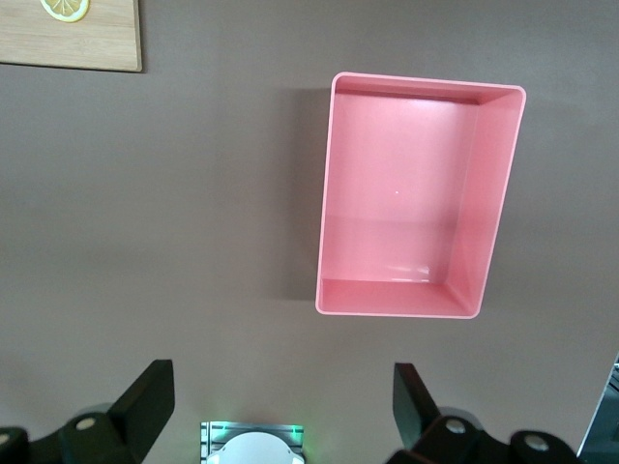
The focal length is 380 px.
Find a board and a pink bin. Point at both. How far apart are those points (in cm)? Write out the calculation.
Board: pixel (67, 35), depth ≈ 48.9 cm
Pink bin: pixel (416, 198), depth ≈ 59.0 cm
Gap across the image ≈ 53.0 cm
Depth gap = 59.0 - 48.9 = 10.1 cm
Total distance = √(gap across the image² + depth gap²) = √(53.0² + 10.1²) = 54.0 cm
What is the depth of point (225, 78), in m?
0.53
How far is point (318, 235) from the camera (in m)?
0.60
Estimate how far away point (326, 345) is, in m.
0.66
